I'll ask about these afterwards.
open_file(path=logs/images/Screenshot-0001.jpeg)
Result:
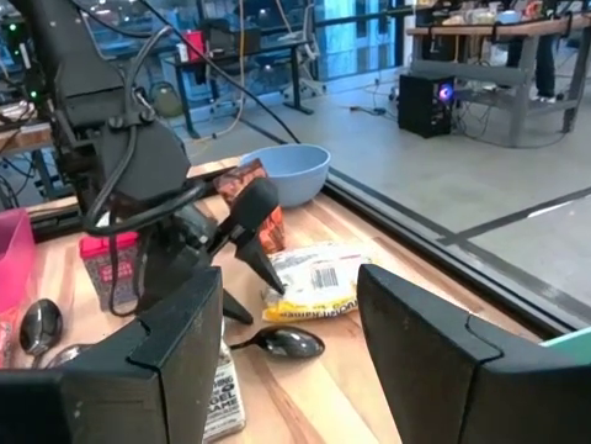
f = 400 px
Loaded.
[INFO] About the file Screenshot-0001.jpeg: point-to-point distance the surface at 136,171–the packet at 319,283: 0.7 ft
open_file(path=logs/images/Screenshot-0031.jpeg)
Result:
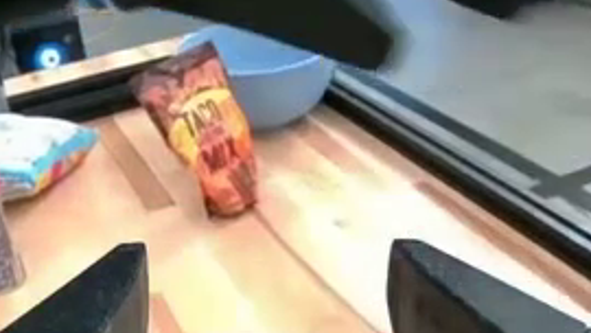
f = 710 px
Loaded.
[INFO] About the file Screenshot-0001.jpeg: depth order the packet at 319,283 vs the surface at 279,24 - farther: The surface at 279,24
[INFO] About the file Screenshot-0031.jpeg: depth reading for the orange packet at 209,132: 1.7 ft
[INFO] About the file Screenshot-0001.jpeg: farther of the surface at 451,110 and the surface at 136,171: The surface at 451,110
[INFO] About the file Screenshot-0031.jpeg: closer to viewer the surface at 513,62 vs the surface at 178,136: The surface at 178,136
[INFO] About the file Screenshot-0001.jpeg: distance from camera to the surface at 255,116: 15.1 ft
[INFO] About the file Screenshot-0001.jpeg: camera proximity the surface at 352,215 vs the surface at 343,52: The surface at 352,215
